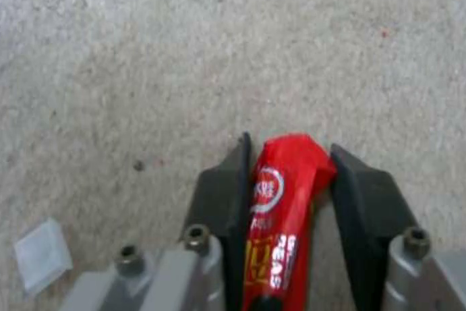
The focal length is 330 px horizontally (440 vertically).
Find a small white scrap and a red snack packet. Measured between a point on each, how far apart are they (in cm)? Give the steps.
Small white scrap: pixel (43, 262), depth ≈ 11.2 cm
Red snack packet: pixel (284, 204), depth ≈ 10.3 cm
Offset across the image ≈ 8.4 cm
Depth offset = 11.2 - 10.3 = 0.9 cm
Total distance = √(offset across the image² + depth offset²) = √(8.4² + 0.9²) = 8.4 cm
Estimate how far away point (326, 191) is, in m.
0.125
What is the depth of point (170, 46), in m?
0.142
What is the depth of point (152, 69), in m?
0.138
